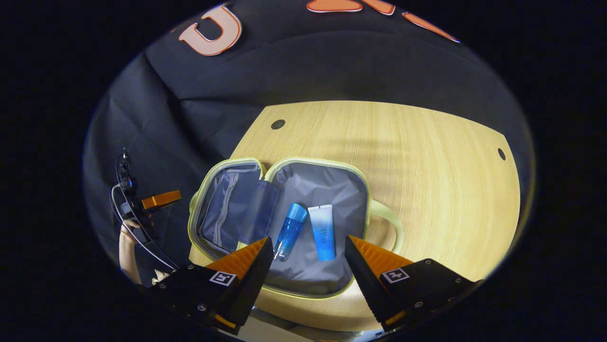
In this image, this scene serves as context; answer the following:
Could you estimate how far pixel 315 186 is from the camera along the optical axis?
0.35 m

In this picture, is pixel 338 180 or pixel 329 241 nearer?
pixel 329 241

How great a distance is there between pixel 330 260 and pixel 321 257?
19mm

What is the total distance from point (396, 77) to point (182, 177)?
120.3 cm

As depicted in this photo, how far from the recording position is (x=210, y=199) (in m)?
0.41

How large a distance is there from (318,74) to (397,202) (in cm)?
45.7

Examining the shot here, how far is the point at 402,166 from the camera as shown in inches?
12.80

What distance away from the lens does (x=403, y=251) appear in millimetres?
235

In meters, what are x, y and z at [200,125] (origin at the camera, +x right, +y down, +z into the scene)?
(-0.561, -0.307, 0.642)

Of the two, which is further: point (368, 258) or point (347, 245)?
point (347, 245)

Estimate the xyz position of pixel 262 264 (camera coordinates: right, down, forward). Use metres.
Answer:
(-0.036, 0.088, 0.107)

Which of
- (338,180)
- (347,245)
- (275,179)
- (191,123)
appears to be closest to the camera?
(347,245)

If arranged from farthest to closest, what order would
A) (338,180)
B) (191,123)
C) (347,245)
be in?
(191,123) → (338,180) → (347,245)

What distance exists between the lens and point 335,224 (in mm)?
284

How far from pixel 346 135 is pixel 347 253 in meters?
0.38

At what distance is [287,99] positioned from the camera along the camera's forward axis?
53.8cm

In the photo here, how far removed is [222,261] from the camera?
0.09 meters

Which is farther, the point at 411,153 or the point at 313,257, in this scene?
the point at 411,153

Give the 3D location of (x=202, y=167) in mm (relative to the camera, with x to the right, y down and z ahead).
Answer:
(-655, -54, 829)

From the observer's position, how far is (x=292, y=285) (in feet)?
0.77

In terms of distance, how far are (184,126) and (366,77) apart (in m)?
0.87

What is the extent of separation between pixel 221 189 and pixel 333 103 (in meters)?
0.52

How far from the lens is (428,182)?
0.921 ft
